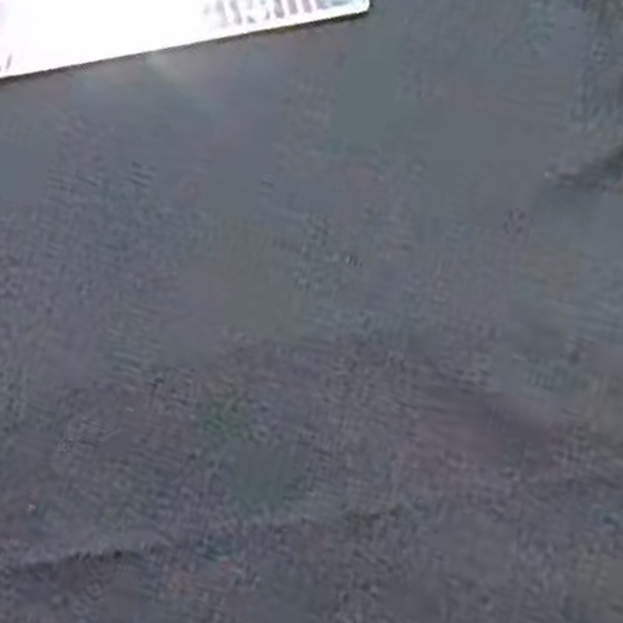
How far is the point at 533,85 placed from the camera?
0.354m

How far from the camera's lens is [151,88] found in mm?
336

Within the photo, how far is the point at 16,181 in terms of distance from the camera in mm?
328

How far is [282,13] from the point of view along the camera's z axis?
0.347 metres

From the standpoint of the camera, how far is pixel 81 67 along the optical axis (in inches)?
13.00

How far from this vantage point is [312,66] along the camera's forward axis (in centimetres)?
34.7

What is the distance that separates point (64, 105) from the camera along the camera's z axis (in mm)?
330

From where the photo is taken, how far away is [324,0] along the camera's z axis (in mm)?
348

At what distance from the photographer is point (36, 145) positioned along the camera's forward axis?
0.327 meters
